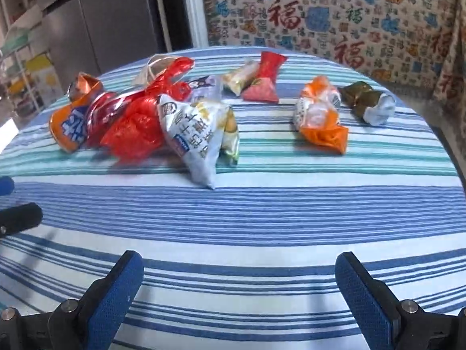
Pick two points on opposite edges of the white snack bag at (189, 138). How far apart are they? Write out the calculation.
Real size: about 4.5 cm
Opposite edges: (164, 134), (221, 145)
Size in the image = sqrt((221 - 164)^2 + (145 - 134)^2) = 58 px
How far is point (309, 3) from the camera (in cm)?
65.4
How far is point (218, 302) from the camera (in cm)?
13.2
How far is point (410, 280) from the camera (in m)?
0.125
